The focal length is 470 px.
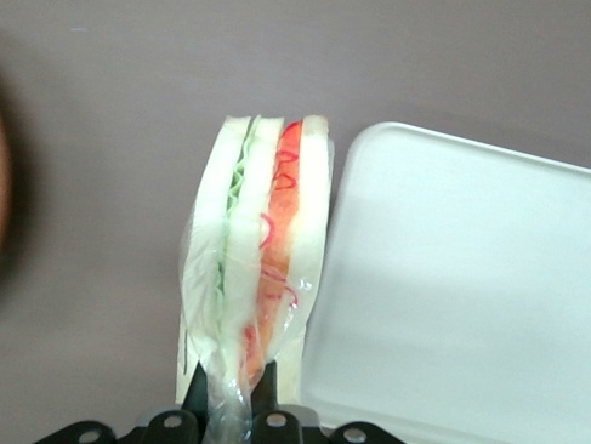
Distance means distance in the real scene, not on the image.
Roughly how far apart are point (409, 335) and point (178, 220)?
219 mm

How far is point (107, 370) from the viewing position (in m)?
0.41

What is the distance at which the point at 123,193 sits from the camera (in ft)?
1.27

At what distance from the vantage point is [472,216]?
395mm

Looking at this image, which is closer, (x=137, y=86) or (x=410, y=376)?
(x=137, y=86)

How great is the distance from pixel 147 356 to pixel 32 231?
0.15 m

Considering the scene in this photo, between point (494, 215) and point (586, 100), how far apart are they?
116 mm

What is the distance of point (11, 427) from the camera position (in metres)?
0.41

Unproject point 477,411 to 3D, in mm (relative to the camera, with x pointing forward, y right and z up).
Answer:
(413, 159, -166)

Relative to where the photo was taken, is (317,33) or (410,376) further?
(410,376)

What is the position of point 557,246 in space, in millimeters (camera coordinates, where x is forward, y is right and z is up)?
(400, 218, -21)

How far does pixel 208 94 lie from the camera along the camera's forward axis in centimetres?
38.2

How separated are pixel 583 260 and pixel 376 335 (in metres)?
0.18

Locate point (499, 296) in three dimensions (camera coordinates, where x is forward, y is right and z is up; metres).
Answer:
(0.403, 0.172, -0.063)

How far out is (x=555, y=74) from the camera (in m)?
0.39

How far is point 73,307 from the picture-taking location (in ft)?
1.31

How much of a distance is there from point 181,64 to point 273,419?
0.33 metres

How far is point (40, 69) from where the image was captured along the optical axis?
0.38 m

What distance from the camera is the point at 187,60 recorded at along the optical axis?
379 millimetres

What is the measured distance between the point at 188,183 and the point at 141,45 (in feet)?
0.38
